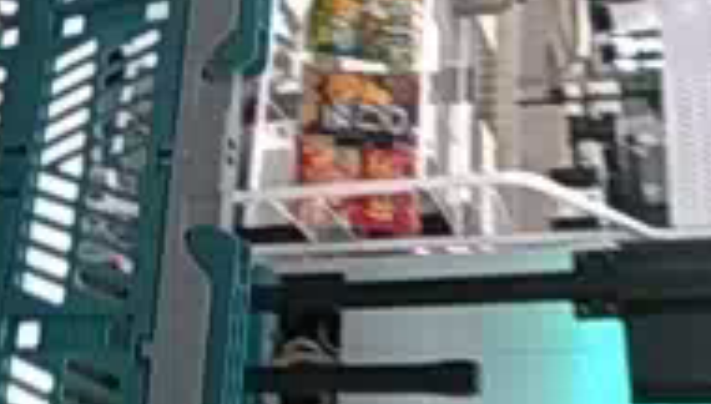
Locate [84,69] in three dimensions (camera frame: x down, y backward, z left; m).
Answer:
(-0.072, -0.440, 0.147)

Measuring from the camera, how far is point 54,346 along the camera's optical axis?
1.279ft

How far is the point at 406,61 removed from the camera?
62.16 inches

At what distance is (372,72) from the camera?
1.520 meters

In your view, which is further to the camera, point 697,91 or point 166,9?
point 697,91

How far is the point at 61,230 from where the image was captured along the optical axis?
0.405 metres

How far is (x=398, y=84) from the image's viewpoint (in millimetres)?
1518

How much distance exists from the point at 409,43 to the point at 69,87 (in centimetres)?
120.3

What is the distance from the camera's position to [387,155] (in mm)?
1487

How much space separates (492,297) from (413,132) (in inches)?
14.00

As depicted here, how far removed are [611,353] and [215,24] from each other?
177.3 cm

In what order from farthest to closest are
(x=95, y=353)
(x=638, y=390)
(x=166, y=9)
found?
(x=638, y=390)
(x=166, y=9)
(x=95, y=353)

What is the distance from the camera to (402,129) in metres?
1.503

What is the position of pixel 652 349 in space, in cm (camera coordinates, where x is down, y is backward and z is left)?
(23.6, -129.0, -47.1)

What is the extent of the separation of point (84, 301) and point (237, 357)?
8.7cm

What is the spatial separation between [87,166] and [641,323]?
1.072 m

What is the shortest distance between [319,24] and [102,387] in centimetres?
125.5

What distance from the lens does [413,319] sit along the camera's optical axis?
2.181 metres

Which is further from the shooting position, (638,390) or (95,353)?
(638,390)

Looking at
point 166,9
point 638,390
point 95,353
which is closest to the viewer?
point 95,353

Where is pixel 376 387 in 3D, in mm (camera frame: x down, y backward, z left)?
(378, -1638, -41)

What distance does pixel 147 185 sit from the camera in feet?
1.279
